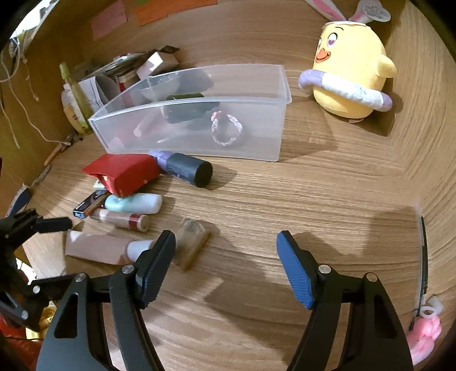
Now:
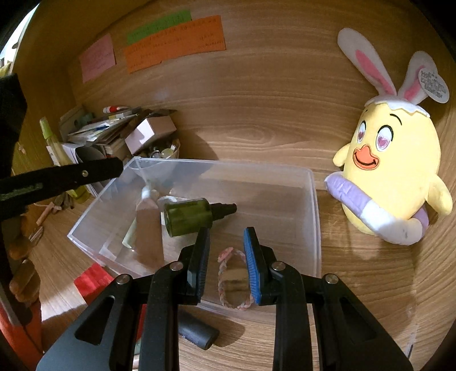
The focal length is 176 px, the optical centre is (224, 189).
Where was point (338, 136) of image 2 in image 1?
[310, 59]
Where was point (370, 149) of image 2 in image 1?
[324, 49]
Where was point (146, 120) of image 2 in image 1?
[156, 52]
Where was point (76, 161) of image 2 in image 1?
[94, 88]
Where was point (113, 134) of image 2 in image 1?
[127, 66]
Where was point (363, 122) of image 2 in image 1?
[321, 38]
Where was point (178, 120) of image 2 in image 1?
[180, 57]
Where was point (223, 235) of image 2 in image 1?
hidden
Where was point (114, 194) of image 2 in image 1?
[129, 98]
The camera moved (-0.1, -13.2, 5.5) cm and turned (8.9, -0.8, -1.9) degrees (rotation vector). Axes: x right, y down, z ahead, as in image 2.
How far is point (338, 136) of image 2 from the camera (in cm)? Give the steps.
Same point in image 1: (310, 59)
Lens distortion: too large to triangulate
Depth by eye ≈ 24.1 cm
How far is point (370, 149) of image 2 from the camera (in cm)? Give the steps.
Same point in image 1: (324, 49)
Lens distortion: too large to triangulate
Depth by eye ≈ 14.1 cm
